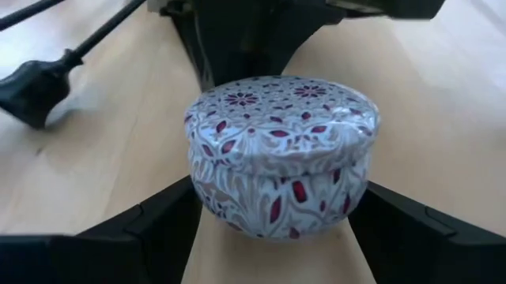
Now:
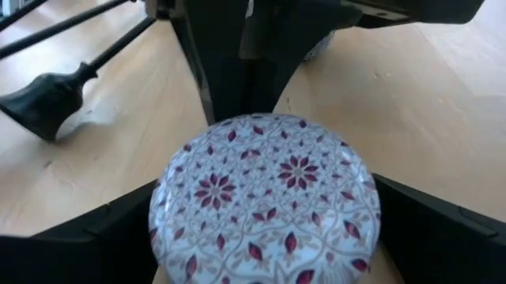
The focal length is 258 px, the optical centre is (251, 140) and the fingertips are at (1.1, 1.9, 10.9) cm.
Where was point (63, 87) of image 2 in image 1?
[50, 74]
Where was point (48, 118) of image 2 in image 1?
[37, 105]
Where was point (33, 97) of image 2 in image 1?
[21, 84]
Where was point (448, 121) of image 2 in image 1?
[407, 110]
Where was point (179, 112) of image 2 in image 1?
[167, 103]
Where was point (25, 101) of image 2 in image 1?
[13, 88]
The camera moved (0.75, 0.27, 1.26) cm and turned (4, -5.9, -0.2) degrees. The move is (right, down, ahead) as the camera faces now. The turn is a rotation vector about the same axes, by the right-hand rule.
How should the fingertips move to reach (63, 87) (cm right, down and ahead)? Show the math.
Match in image 1: (50, 74)
Lens distortion: small
Corrected for the turn = (50, 74) rotated by (-4, 5.9, 0.2) degrees = (92, 96)
Shift in x = 92 - 63 = 29 px
Pixels from centre = 92 - 251 = -159 px
Depth = (focal length * move right - pixels from centre * move ahead) / shift = (258 * 0.75 - (-159) * 1.26) / 29 = (193.5 - (-200.34)) / 29 = 393.84 / 29 = 13.6 cm
Right of the camera ≈ -10.1 cm
Down from the camera ≈ -2.8 cm
Offset = (right, down, depth) - fingertips = (-10.1, -2.8, 13.6) - (1.1, 1.9, 10.9) = (-11.2, -4.7, 2.7) cm
Between the fingers? no
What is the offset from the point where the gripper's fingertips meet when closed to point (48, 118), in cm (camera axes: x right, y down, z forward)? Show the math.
Match in image 1: (37, 105)
Lens distortion: small
Corrected for the turn = (37, 105) rotated by (-4, 5.9, 0.2) degrees = (80, 124)
Shift in x = 80 - 48 = 32 px
Pixels from centre = 80 - 251 = -171 px
Depth = (focal length * move right - pixels from centre * move ahead) / shift = (258 * 0.75 - (-171) * 1.26) / 32 = (193.5 - (-215.46)) / 32 = 408.96 / 32 = 12.8 cm
Right of the camera = (x - centre x) * depth / focal length = (48 - 251) * 12.8 / 258 = -10.1 cm
Down from the camera = (y - centre y) * depth / focal length = (118 - 140) * 12.8 / 258 = -1.1 cm
Offset = (right, down, depth) - fingertips = (-10.1, -1.1, 12.8) - (1.1, 1.9, 10.9) = (-11.2, -3.0, 1.9) cm
Between the fingers? no
